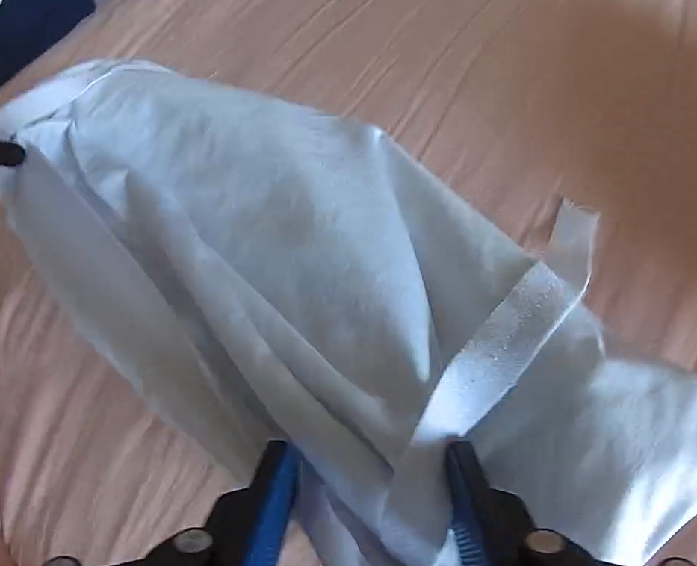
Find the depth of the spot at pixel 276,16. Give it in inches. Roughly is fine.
11 in
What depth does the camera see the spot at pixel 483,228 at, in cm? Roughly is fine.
16 cm
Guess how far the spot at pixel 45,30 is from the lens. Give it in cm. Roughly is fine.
32 cm
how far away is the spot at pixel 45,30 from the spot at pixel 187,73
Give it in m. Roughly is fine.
0.23 m
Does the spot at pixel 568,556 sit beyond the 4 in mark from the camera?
no
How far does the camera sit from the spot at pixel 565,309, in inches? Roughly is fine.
5 in
